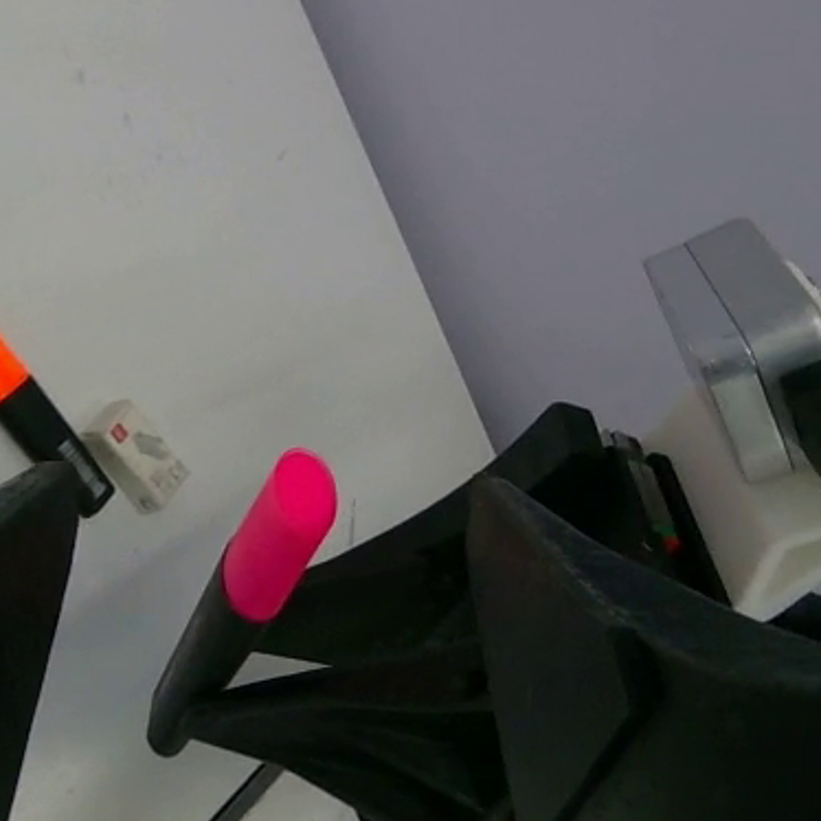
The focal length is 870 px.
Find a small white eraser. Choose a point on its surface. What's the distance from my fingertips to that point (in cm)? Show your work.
Where the fingertips would meet: at (265, 490), depth: about 14.9 cm
Small white eraser: at (139, 457), depth: about 44.5 cm
Ahead = object depth - fingertip depth = 44.5 - 14.9 = 29.6 cm
Right of the fingertips: about -7.7 cm
Down from the fingertips: about 1.6 cm
Total distance = sqrt(ahead^2 + right^2 + down^2) = sqrt(29.6^2 + (-7.7)^2 + 1.6^2) = 30.6 cm
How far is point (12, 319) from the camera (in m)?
0.430
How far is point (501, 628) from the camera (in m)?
0.123
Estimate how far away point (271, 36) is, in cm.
68.7
